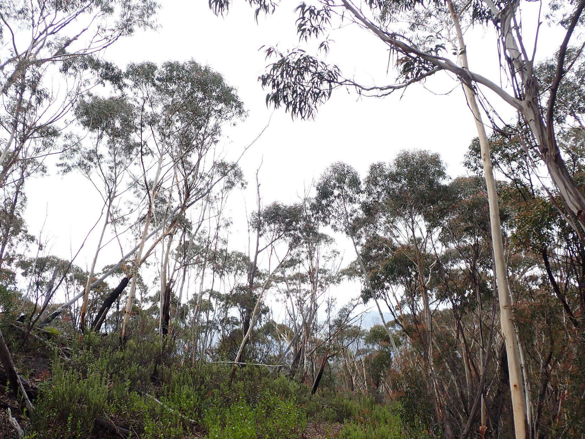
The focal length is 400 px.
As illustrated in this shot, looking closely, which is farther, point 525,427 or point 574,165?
point 574,165

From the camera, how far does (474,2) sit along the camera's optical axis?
18.9ft

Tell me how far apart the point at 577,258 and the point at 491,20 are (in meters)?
3.25

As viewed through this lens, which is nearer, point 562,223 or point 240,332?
point 562,223

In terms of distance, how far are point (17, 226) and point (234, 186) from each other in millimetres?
8506

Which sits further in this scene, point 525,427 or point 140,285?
point 140,285

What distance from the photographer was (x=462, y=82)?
152 inches

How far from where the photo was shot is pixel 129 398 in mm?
5493

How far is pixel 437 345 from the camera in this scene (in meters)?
11.7

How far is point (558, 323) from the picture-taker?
7299mm

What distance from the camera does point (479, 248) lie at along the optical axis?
9.93m

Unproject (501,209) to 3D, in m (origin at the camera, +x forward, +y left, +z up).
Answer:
(9.56, -4.96, 0.22)

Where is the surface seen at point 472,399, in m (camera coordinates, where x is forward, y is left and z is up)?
(7.08, -3.21, -3.20)

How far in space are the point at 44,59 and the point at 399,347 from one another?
18633 mm

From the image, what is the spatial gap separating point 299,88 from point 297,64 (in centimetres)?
28

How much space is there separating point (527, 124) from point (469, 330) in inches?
525

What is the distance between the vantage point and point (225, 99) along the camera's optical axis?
1201 cm

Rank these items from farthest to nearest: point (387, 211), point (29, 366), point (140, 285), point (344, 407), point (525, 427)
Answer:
point (140, 285)
point (387, 211)
point (344, 407)
point (29, 366)
point (525, 427)

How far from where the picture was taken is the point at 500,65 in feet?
10.5

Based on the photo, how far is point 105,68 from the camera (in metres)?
11.3

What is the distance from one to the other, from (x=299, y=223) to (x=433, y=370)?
8.54 m

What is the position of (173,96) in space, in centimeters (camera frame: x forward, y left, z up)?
(1162, 349, 359)

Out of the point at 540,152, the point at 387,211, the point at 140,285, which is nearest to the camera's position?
the point at 540,152
